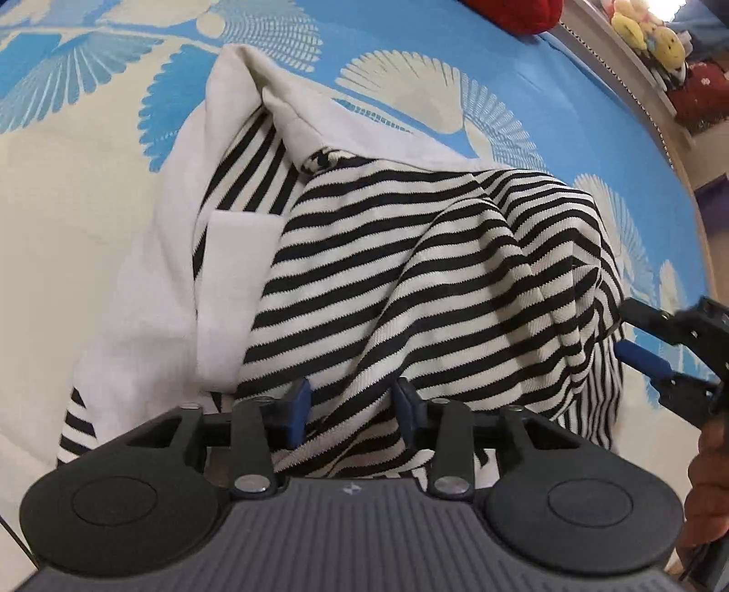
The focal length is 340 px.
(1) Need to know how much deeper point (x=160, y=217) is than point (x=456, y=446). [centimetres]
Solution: ~9.6 cm
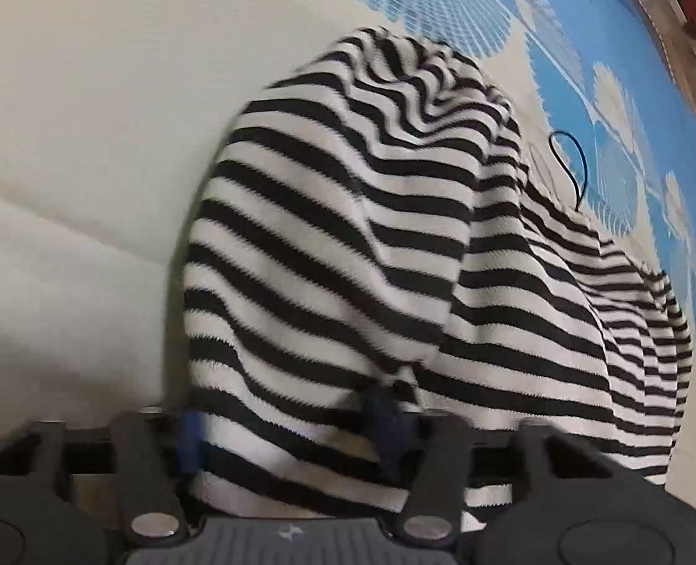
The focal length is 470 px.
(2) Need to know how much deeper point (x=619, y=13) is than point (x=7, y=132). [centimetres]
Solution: ~60.5 cm
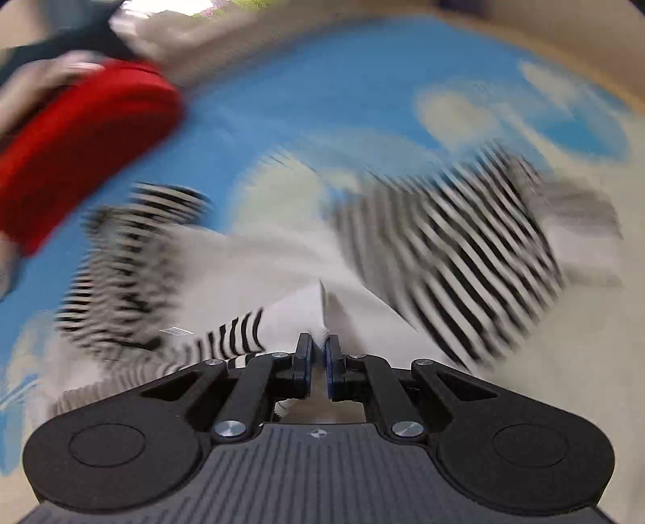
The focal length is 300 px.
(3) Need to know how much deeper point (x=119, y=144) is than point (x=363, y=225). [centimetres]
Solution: ~22.1 cm
